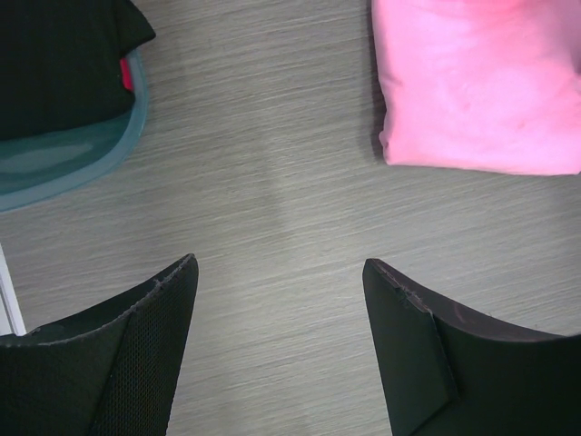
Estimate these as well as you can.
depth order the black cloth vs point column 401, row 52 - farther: Point column 401, row 52.
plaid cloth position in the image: Not in the image.
